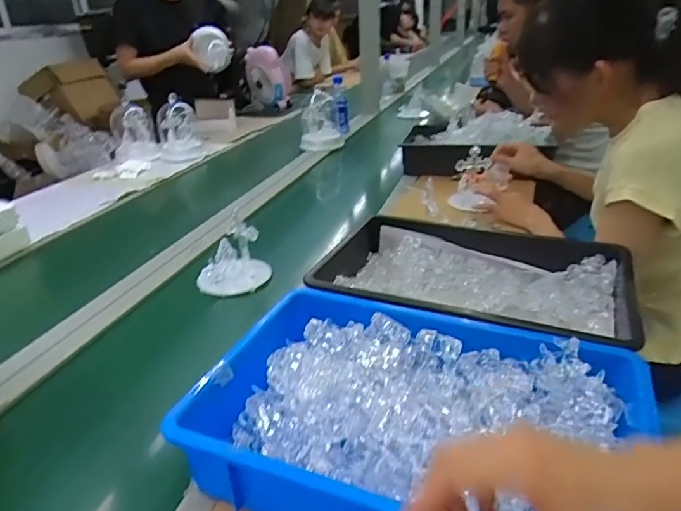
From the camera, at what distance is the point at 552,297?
29.48 inches

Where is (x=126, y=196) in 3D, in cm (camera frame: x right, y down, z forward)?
(-59.9, -16.4, 139.5)

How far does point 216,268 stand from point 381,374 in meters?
0.463

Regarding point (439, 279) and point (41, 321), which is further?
point (41, 321)

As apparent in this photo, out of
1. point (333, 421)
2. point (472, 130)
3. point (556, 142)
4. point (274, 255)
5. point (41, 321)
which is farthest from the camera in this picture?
point (274, 255)

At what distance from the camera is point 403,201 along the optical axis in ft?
4.370

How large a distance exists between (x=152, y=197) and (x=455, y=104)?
1077 millimetres

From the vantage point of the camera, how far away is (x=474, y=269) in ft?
2.672

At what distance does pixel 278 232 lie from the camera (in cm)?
193.7

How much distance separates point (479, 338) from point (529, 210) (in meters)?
0.545

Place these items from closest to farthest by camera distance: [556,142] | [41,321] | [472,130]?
[41,321] → [556,142] → [472,130]

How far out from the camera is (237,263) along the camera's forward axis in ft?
3.029

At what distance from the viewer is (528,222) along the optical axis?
1015 mm

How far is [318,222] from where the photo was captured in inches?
79.82

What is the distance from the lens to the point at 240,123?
7.705 feet

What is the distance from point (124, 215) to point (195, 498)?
1.377m

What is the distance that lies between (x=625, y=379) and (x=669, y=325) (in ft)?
1.387

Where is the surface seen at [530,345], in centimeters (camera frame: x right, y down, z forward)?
(20.8, 9.8, 54.4)

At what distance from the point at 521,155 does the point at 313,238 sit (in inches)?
44.40

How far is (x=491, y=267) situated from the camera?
80.9cm

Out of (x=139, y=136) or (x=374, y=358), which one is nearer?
(x=374, y=358)

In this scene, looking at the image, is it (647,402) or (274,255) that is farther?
(274,255)

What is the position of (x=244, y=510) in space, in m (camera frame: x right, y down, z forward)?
(-0.088, 0.236, 0.459)
